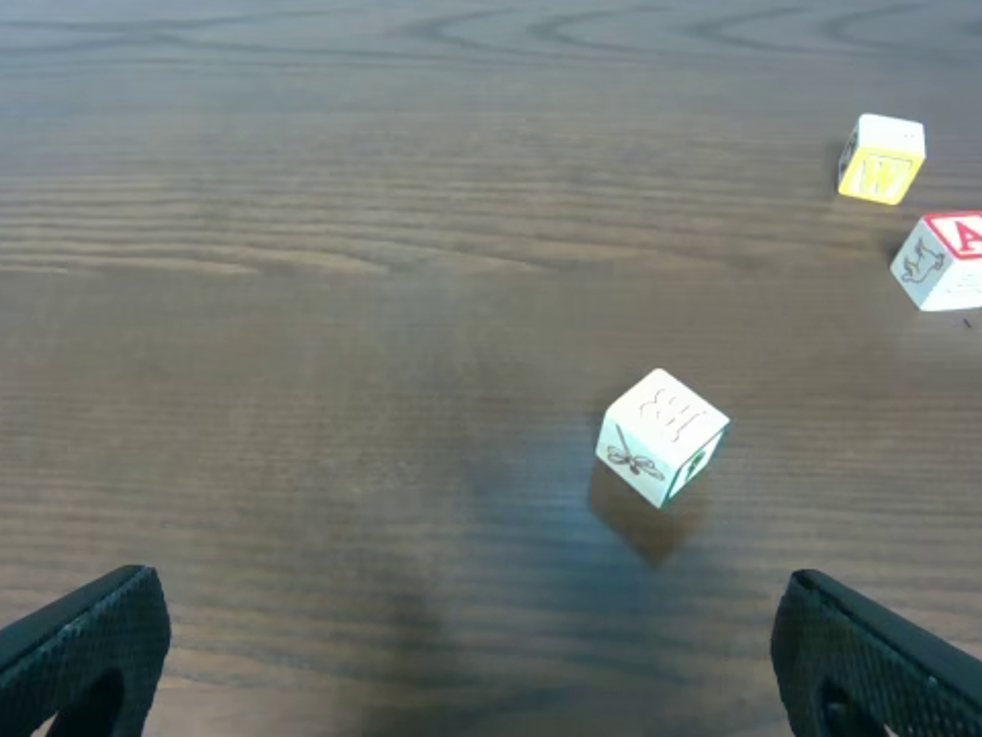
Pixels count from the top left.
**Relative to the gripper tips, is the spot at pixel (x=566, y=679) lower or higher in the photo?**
lower

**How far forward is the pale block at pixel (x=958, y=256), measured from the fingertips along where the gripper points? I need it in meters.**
about 0.192 m

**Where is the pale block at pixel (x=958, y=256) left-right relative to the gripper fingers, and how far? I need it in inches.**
right: 8.0 in

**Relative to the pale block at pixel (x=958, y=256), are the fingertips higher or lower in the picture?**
lower

